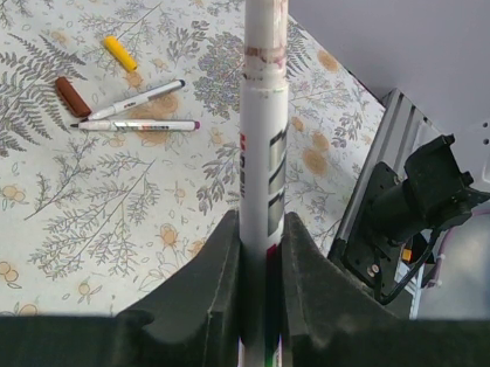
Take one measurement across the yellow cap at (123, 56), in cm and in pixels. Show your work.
Physical size ≈ 4.4 cm
Endpoints: (105, 37), (135, 69)
Size in the image = √((135 - 105)² + (69 - 37)²) = 44 px
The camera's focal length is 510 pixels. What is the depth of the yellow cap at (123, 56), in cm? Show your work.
Distance from the camera = focal length · physical size / size in the image = 510 · 4.4 / 44 = 51.0 cm
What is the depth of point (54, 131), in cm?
42.9
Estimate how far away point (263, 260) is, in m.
0.11
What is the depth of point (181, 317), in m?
0.07
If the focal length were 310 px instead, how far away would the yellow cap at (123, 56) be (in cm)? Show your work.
Distance from the camera = focal length · physical size / size in the image = 310 · 4.4 / 44 = 31.0 cm
